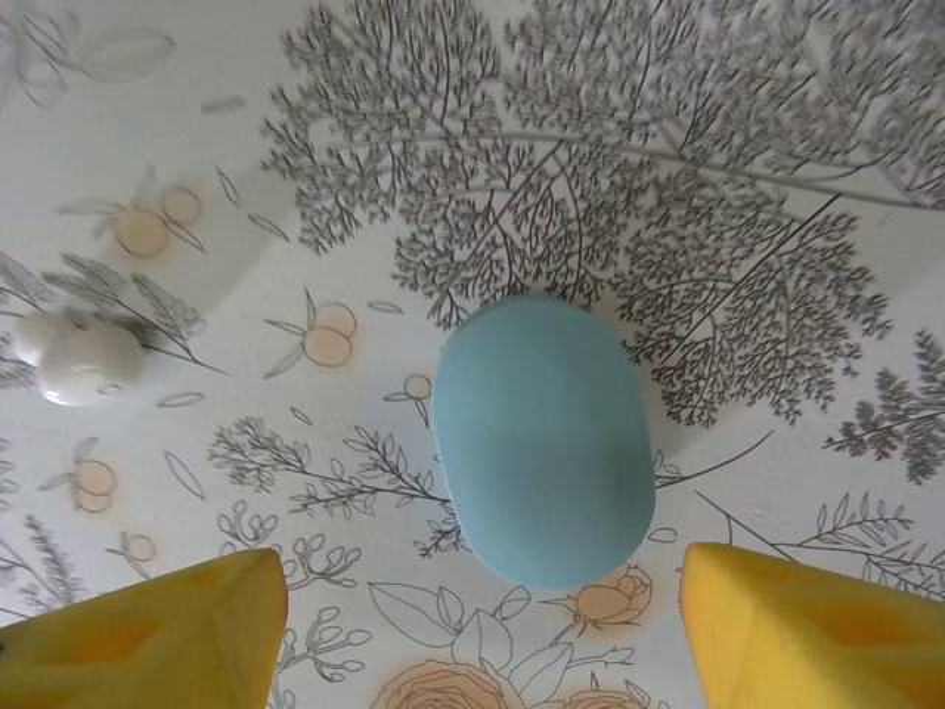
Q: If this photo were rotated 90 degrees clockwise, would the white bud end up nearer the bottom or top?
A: top
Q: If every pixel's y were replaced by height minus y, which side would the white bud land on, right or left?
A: left
